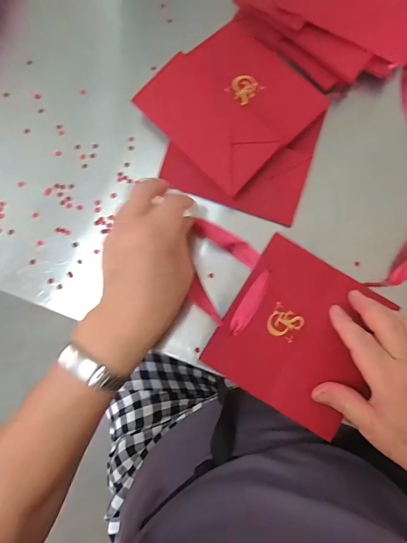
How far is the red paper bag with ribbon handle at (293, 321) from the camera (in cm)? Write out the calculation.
Edge pixels: (190, 284), (367, 390)
Physical size ≈ 19.1 cm
Apparent size = √((367 - 190)² + (390 - 284)²) = 206 px
Focal length ≈ 310 px
Depth = focal length × physical size / apparent size = 310 × 19.1 / 206 = 28.7 cm
